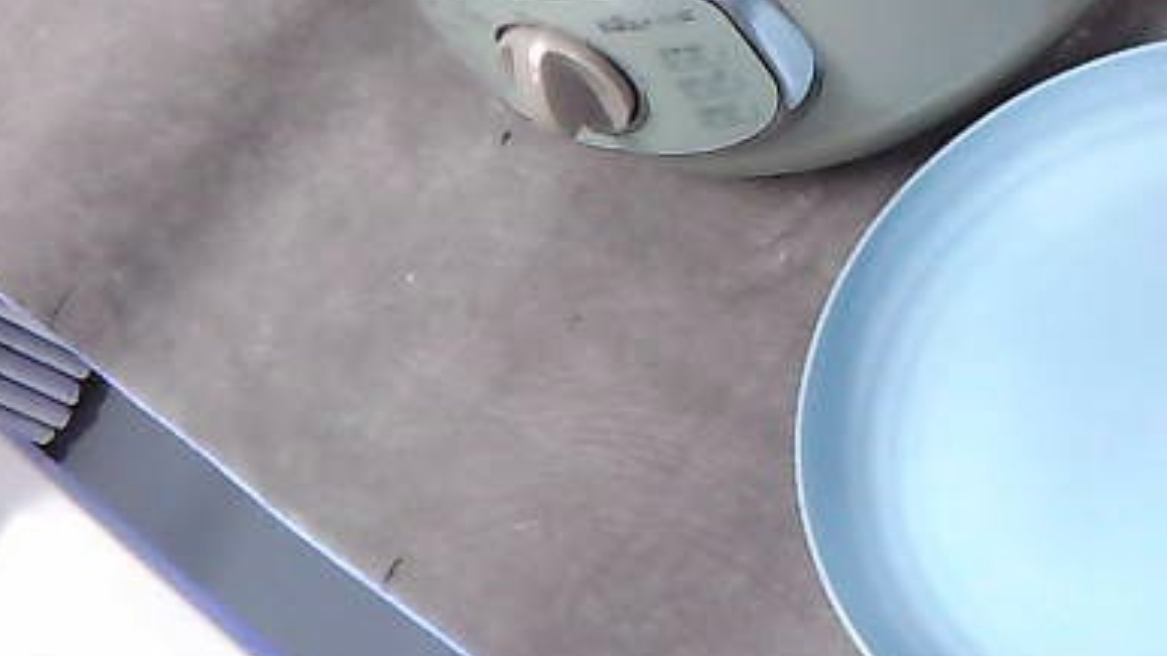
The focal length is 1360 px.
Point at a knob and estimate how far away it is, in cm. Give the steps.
Position in the image: (563, 83)
Edges: (500, 51), (638, 120)
Span in pixels = sqrt((638 - 500)^2 + (120 - 51)^2) = 154 px
Physical span: about 4.0 cm
Depth = focal length * physical span / span in pixels = 1360 * 4.0 / 154 = 35.3 cm
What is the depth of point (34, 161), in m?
0.59
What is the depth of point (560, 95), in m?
0.36
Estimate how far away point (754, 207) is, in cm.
42.8
